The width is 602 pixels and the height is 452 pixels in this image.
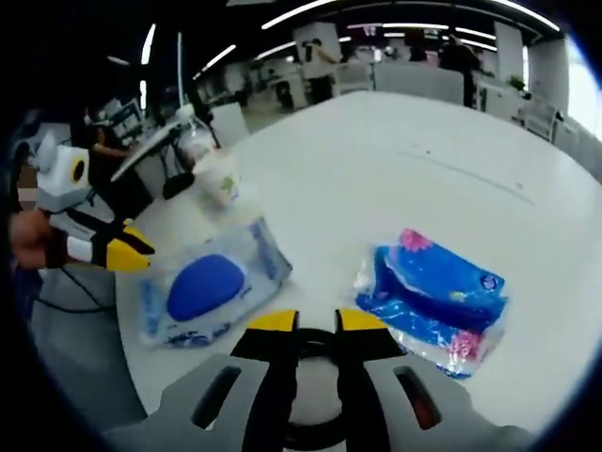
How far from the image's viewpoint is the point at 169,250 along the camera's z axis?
0.261 meters

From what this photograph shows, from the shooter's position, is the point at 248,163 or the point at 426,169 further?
the point at 248,163

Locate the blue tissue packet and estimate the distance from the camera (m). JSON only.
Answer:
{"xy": [435, 297], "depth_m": 0.122}

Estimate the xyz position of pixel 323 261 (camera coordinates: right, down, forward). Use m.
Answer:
(0.013, 0.041, 0.199)

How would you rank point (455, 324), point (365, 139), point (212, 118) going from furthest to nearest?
point (212, 118) → point (365, 139) → point (455, 324)

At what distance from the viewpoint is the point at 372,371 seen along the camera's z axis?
0.051 meters

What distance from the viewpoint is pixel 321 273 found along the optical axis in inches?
7.45

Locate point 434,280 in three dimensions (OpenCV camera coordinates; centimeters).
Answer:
(11.0, 5.3, 14.7)

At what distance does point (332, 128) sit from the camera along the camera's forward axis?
467 millimetres

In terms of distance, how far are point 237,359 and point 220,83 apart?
5.189 m

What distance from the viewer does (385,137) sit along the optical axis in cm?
37.7

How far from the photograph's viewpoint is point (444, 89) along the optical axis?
1.948ft

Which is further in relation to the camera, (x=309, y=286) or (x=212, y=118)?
(x=212, y=118)

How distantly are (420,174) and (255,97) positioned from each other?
461.4cm

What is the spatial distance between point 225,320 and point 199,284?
0.058 m

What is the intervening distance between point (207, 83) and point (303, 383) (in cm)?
536.7

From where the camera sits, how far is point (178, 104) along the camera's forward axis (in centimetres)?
35.4

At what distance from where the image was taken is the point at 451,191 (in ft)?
0.748
